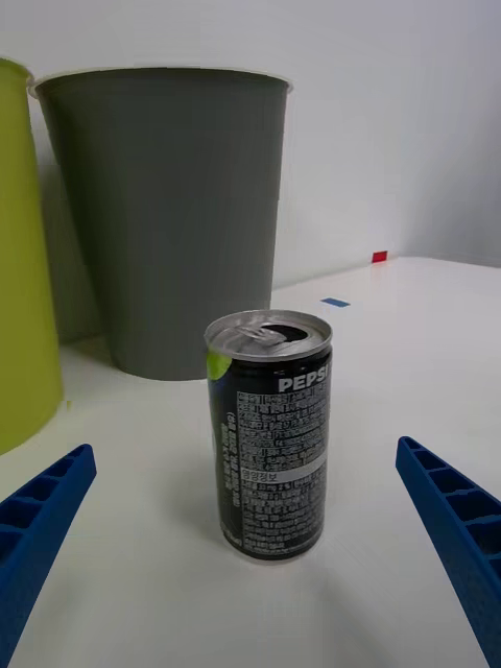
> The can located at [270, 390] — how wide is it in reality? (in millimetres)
48 millimetres
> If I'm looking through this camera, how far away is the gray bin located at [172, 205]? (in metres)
0.292 metres
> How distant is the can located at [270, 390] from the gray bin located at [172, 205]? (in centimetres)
19.3 centimetres
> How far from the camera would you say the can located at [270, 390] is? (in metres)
0.149 metres
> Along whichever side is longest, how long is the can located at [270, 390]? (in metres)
0.111 metres
